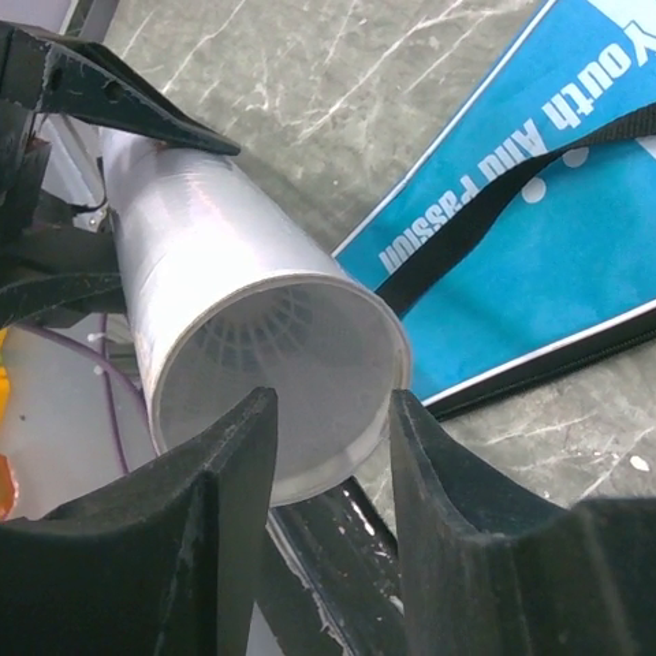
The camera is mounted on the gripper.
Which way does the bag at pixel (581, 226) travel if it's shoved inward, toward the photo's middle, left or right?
left
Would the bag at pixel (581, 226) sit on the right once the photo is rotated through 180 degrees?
no
